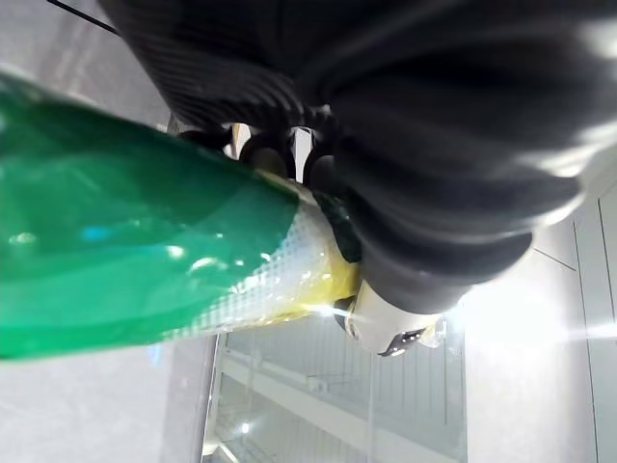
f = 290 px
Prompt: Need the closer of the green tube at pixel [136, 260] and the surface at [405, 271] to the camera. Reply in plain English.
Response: The green tube at pixel [136, 260] is nearer.

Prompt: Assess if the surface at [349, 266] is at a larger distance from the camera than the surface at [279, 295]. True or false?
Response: true

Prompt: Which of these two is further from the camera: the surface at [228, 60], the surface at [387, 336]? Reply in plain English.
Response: The surface at [387, 336], by depth.

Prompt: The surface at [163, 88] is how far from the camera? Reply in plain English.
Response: Roughly 0.078 meters from the viewpoint.

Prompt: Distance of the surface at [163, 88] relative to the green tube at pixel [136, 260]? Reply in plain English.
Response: Approximately 0.055 meters.

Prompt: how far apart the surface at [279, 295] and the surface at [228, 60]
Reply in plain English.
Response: Straight line: 0.055 meters.

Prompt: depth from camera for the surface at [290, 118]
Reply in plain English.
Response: 0.087 meters, roughly.

